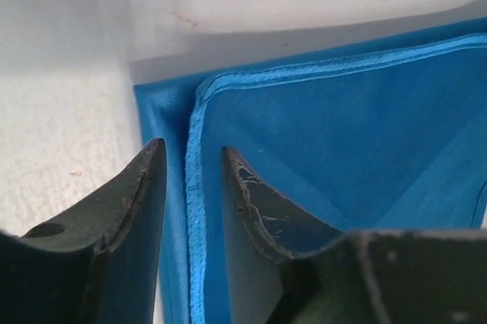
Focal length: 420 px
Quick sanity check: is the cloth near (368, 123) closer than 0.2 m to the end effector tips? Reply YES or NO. YES
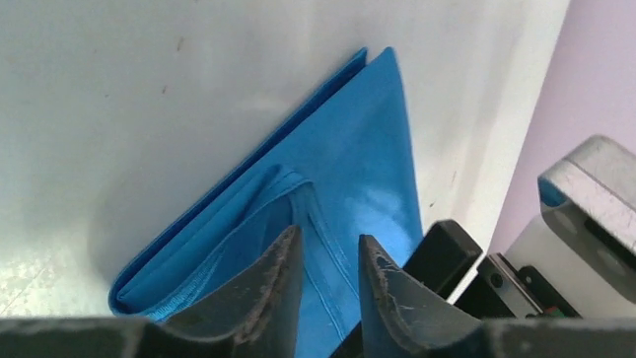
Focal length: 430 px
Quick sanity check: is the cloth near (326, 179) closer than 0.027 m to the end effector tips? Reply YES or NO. NO
